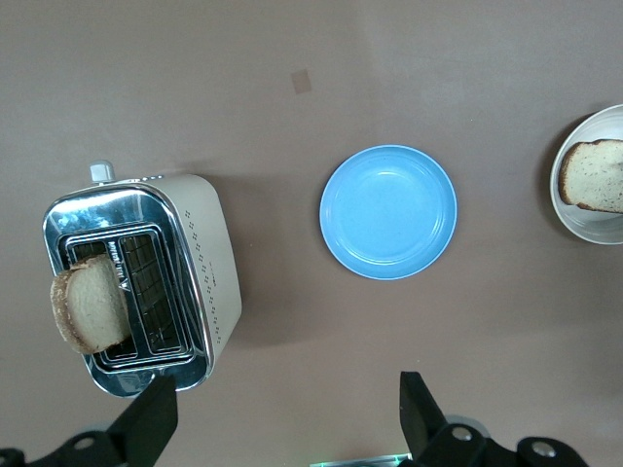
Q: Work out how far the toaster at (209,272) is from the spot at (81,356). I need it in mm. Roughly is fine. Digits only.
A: 360
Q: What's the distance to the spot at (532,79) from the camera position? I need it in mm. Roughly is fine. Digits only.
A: 525
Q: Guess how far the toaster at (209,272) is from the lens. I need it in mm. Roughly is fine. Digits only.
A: 459
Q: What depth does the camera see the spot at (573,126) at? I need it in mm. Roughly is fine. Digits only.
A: 537
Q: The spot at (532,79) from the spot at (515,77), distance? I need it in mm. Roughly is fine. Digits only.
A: 25
